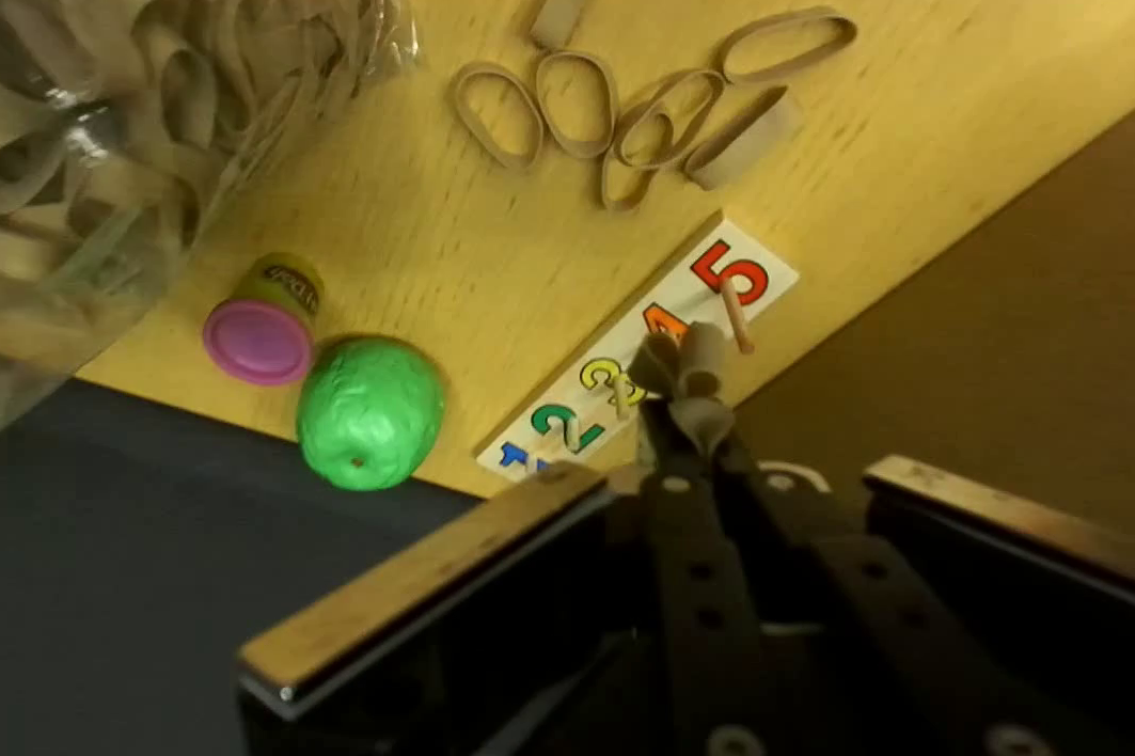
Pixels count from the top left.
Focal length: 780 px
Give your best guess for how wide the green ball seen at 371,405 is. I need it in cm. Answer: Approximately 7.3 centimeters.
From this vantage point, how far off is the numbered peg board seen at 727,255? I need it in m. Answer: The camera is 0.374 meters from the numbered peg board seen at 727,255.
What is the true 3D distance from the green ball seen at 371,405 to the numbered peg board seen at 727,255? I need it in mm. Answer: 188 millimeters
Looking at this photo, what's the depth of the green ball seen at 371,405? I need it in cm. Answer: It's roughly 38.6 centimeters from the lens.
